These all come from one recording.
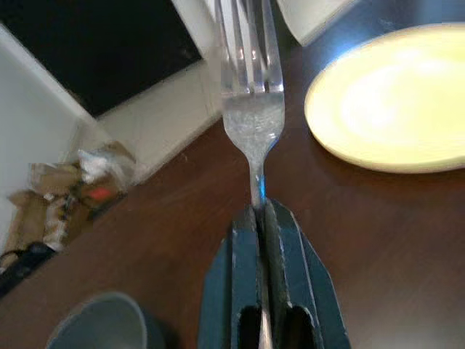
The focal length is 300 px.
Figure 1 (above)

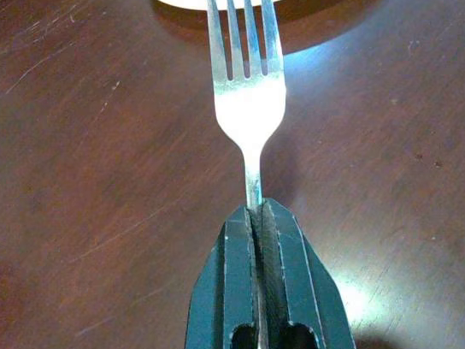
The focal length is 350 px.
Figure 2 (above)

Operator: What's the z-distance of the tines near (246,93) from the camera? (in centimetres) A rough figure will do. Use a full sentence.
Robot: The picture puts the tines near (246,93) at a depth of 11 cm.
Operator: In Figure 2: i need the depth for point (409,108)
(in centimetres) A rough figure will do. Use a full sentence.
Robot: Point (409,108) lies at roughly 16 cm from the camera.
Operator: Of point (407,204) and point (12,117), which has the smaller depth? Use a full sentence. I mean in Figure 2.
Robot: Looking at point (407,204) and point (12,117), the camera sits closer to point (407,204).
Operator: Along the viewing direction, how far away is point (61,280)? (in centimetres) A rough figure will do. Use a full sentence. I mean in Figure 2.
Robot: The estimated depth of point (61,280) from the camera is 17 cm.
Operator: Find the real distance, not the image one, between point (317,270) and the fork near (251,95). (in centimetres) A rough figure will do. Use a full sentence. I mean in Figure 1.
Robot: The actual distance between point (317,270) and the fork near (251,95) is close to 7 cm.
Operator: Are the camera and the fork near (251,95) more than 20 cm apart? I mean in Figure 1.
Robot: No
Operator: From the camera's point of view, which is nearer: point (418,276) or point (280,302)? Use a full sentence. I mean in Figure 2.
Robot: For point (418,276) versus point (280,302), closer to the camera is point (280,302).
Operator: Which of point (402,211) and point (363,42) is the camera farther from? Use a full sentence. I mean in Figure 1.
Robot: Of the two, point (402,211) and point (363,42), the farther is point (363,42).
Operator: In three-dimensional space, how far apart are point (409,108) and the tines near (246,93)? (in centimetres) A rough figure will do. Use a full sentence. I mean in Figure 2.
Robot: In the real scene, point (409,108) and the tines near (246,93) are separated by 9 cm, point to point.
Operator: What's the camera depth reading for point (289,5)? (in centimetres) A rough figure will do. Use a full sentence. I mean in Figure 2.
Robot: The camera's distance to point (289,5) comes out to 22 cm.
